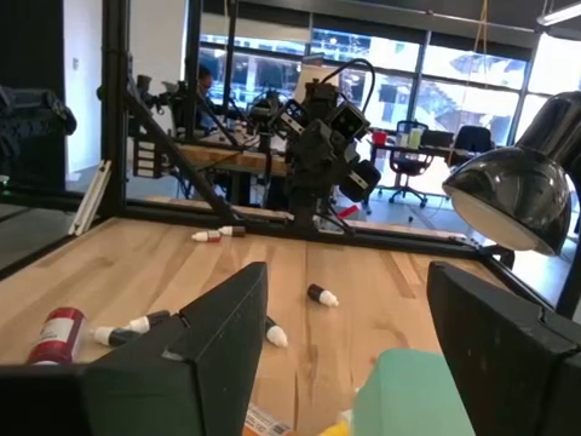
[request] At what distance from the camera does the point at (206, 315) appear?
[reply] approximately 7.4 cm
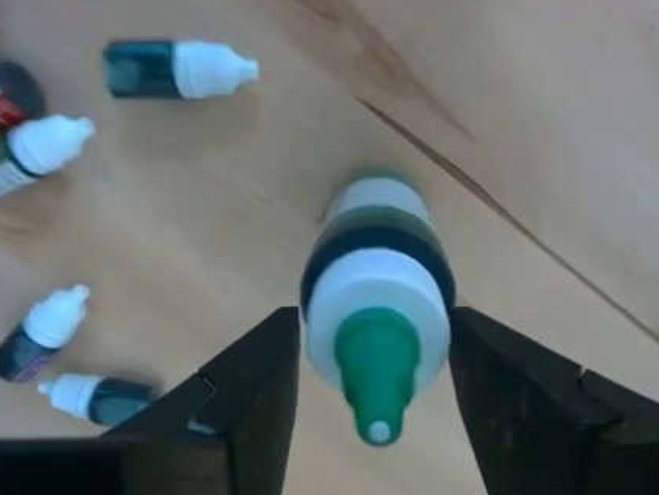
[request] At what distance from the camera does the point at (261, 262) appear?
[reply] approximately 19.4 cm
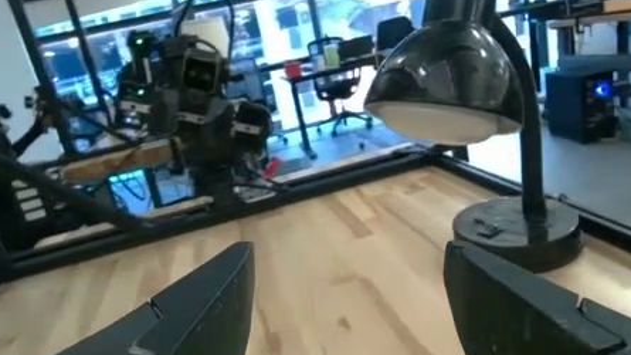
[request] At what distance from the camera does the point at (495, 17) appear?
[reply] approximately 38.1 cm
